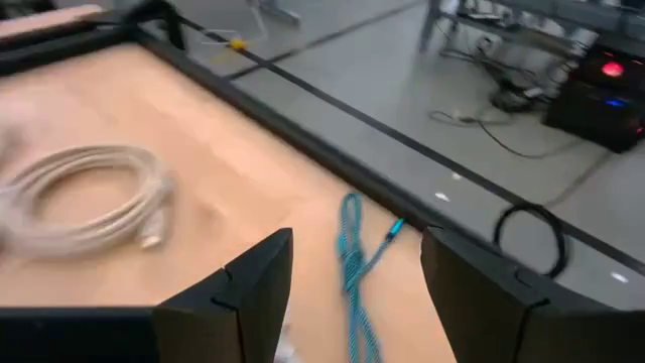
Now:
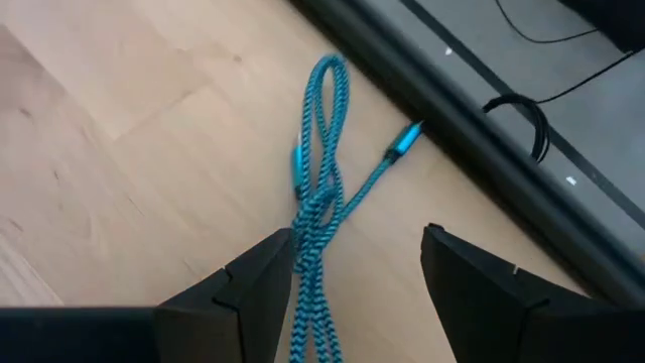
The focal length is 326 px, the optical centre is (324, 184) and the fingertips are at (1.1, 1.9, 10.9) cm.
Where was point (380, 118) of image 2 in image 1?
[382, 219]
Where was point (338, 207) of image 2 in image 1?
[364, 264]
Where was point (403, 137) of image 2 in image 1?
[394, 226]
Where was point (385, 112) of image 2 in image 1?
[385, 216]
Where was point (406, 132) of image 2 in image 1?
[395, 223]
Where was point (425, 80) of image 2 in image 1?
[402, 198]
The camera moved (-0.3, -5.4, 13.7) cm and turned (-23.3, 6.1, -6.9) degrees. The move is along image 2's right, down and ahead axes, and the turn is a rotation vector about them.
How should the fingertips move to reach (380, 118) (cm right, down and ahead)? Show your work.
Same point in image 1: (382, 219)
Lens distortion: small
With the camera's turn undone = (382, 219) rotated by (23.3, -6.1, 6.9) degrees = (351, 89)
Shift in x = 351 - 380 = -29 px
Pixels from centre = 351 - 324 = 27 px
Depth = (focal length * move right - pixels from centre * move ahead) / shift = (326 * (-0.3) - 27 * 13.7) / (-29) = (-97.8 - 369.9) / (-29) = -467.7 / (-29) = 16.1 cm
Right of the camera = (x - centre x) * depth / focal length = (380 - 324) * 16.1 / 326 = 2.8 cm
Down from the camera = (y - centre y) * depth / focal length = (118 - 184) * 16.1 / 326 = -3.3 cm
Offset = (right, down, depth) - fingertips = (2.8, -3.3, 16.1) - (1.1, 1.9, 10.9) = (1.7, -5.2, 5.2) cm
Between the fingers? no
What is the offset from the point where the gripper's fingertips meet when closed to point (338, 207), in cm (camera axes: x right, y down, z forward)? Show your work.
Same point in image 1: (364, 264)
Lens distortion: small
With the camera's turn undone = (364, 264) rotated by (23.3, -6.1, 6.9) degrees = (327, 132)
Shift in y = 132 - 207 = -75 px
Pixels from centre = 132 - 184 = -52 px
Depth = (focal length * move down - pixels from centre * move ahead) / shift = (326 * (-5.4) - (-52) * 13.7) / (-75) = (-1760.4 - (-712.4)) / (-75) = -1048 / (-75) = 14.0 cm
Right of the camera = (x - centre x) * depth / focal length = (338 - 324) * 14.0 / 326 = 0.6 cm
Down from the camera = (y - centre y) * depth / focal length = (207 - 184) * 14.0 / 326 = 1.0 cm
Offset = (right, down, depth) - fingertips = (0.6, 1.0, 14.0) - (1.1, 1.9, 10.9) = (-0.5, -0.9, 3.1) cm
Between the fingers? no
